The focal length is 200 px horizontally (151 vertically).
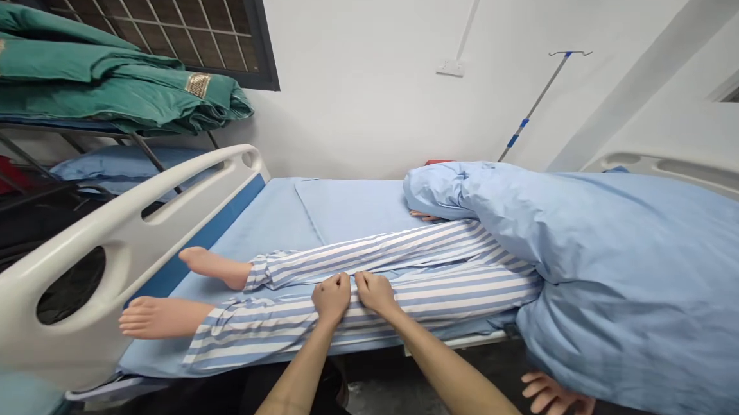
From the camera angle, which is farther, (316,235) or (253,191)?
(253,191)

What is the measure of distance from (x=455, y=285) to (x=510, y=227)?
23.0 cm

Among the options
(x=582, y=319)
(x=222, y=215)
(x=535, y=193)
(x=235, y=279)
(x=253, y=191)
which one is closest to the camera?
(x=582, y=319)

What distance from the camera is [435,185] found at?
2.293ft

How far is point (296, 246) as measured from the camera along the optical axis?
661 millimetres

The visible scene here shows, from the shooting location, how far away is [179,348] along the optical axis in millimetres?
427

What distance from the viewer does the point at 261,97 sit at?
1.167m

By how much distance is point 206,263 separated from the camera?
484 millimetres

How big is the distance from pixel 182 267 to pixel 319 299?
0.389 metres

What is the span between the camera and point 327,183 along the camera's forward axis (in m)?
1.064

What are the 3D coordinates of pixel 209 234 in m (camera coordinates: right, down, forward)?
(-0.470, 0.103, 0.650)

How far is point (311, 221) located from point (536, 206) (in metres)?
0.706

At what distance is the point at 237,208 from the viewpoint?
2.605ft

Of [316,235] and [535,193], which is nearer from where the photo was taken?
[535,193]

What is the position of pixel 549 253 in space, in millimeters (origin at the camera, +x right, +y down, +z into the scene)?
(380, 127, 390)

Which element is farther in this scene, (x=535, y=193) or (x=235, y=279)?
(x=235, y=279)

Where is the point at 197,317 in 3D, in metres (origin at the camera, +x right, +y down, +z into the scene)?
(-0.315, 0.267, 0.414)

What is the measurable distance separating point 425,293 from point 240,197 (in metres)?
0.775

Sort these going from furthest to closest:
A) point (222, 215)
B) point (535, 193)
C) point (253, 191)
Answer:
point (253, 191) > point (222, 215) > point (535, 193)

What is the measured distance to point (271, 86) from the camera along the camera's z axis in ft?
3.690

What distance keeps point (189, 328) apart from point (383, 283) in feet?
1.196

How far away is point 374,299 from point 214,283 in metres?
0.444

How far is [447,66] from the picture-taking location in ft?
3.475
